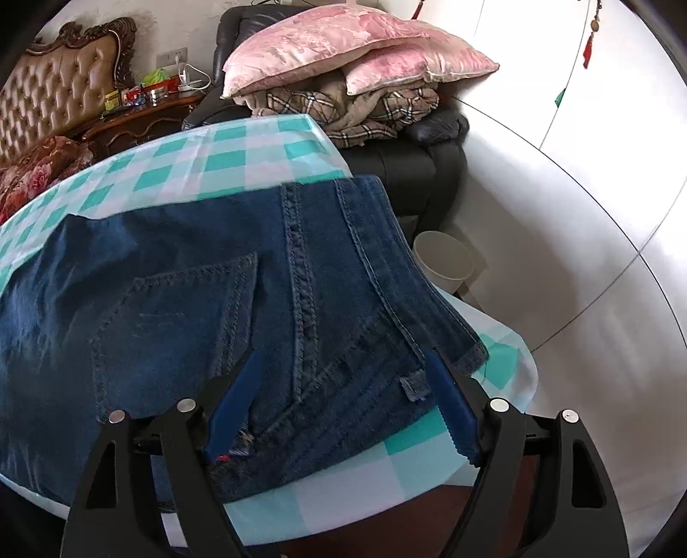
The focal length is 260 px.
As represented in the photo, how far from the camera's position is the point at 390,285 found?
0.554 feet

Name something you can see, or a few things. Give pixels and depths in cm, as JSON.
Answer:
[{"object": "dark blue denim pants", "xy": [193, 275], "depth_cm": 16.6}]

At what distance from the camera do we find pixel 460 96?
0.70m

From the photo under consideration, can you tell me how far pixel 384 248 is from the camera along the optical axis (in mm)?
184

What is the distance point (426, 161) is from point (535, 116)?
0.39 metres

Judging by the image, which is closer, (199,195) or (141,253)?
(141,253)

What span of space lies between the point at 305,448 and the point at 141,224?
22.5 centimetres

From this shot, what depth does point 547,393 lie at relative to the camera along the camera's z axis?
0.63 metres

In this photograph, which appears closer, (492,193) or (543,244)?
(543,244)

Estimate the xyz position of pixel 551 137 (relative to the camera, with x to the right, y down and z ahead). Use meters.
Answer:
(0.560, -0.401, 0.470)

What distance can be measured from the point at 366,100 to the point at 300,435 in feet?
2.53

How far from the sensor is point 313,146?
0.34 meters

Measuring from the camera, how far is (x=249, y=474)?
10.0 centimetres

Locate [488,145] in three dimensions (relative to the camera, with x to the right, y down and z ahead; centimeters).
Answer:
(47.0, -45.7, 68.8)

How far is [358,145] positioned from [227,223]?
61.1 cm

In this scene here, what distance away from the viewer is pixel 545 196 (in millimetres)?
556

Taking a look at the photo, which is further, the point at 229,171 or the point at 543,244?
the point at 543,244

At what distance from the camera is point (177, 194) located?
250 mm
